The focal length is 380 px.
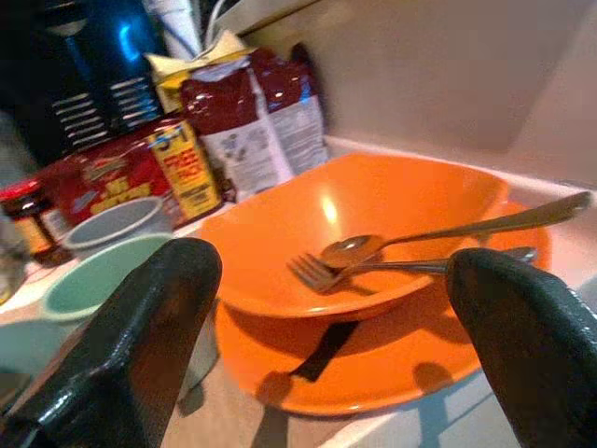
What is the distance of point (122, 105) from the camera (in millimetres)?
586

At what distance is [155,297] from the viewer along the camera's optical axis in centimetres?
7.0

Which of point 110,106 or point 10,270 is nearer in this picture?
point 10,270

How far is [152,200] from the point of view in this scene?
0.334 m

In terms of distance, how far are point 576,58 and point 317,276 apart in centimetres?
20.6

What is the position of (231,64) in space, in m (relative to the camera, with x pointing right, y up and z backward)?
(-0.083, 0.189, -0.446)

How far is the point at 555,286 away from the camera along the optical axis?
69 millimetres

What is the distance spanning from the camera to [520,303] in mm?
72

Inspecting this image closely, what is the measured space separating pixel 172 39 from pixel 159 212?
0.429 meters

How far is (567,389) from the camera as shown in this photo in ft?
0.200

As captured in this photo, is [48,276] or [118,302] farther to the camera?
[48,276]

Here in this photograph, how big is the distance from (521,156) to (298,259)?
0.180 m

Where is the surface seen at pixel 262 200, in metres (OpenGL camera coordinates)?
(-0.032, 0.020, -0.314)

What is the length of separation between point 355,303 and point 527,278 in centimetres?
9.8

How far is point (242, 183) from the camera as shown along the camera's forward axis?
48.0 cm

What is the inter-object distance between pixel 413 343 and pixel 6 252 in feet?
1.674

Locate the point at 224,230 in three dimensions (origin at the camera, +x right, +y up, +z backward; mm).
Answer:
(-58, -4, -282)

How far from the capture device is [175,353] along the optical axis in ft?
0.252

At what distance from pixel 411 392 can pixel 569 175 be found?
0.600 feet

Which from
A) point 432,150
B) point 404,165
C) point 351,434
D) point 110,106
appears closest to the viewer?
point 351,434

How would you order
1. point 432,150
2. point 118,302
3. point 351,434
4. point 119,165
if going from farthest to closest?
point 119,165, point 432,150, point 351,434, point 118,302

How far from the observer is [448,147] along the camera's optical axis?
336 mm
